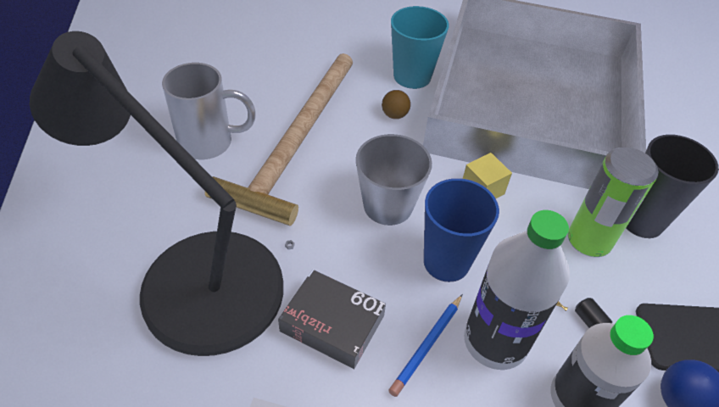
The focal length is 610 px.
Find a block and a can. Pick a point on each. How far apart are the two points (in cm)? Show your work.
Block: at (489, 174), depth ≈ 73.4 cm
Can: at (612, 201), depth ≈ 63.5 cm
Offset across the image ≈ 11.1 cm
Depth offset = 73.4 − 63.5 = 9.9 cm
Straight-line distance = √(offset across the image² + depth offset²) = √(11.1² + 9.9²) = 14.9 cm
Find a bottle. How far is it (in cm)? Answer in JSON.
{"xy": [604, 365], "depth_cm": 51.2}
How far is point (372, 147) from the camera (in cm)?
71.3
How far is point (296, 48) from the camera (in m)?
0.938
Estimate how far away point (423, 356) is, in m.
0.614
